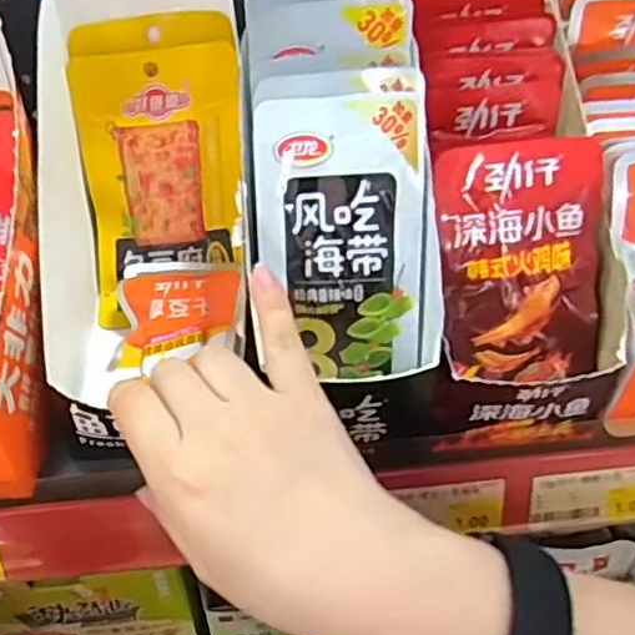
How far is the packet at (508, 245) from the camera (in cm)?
29.8
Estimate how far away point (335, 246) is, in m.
0.30
